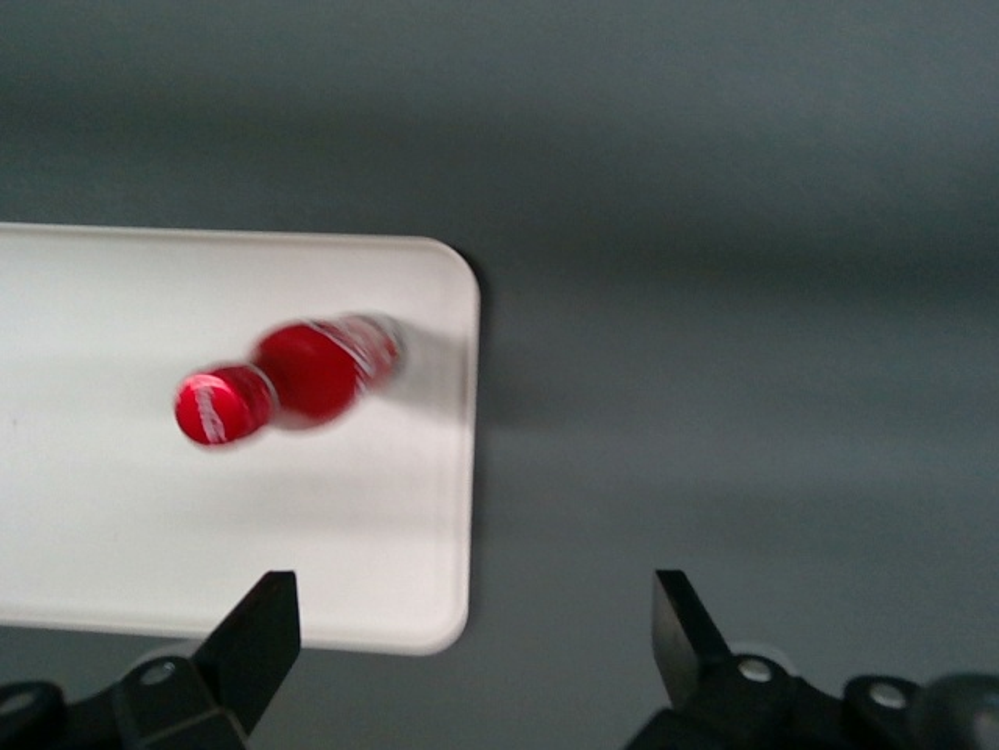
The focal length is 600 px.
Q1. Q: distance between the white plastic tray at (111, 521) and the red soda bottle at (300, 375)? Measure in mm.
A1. 273 millimeters.

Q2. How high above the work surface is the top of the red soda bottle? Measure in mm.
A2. 185 millimeters.

